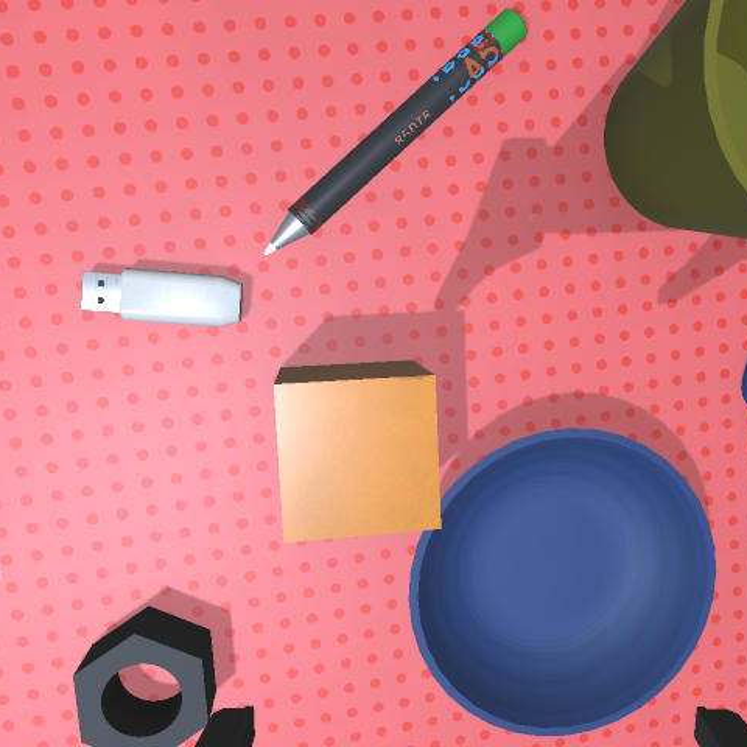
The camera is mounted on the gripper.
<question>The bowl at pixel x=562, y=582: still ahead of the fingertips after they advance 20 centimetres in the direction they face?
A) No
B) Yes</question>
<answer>A) No</answer>
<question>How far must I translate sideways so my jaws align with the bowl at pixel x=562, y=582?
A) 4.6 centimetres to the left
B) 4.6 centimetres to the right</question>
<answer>B) 4.6 centimetres to the right</answer>
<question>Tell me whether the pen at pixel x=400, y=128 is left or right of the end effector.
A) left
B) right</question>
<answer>A) left</answer>
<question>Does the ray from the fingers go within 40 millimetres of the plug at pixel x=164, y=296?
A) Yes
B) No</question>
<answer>B) No</answer>
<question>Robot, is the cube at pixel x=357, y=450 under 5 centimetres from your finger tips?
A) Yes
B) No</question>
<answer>B) No</answer>
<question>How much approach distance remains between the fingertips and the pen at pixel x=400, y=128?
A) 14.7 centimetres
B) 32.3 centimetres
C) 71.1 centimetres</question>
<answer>A) 14.7 centimetres</answer>
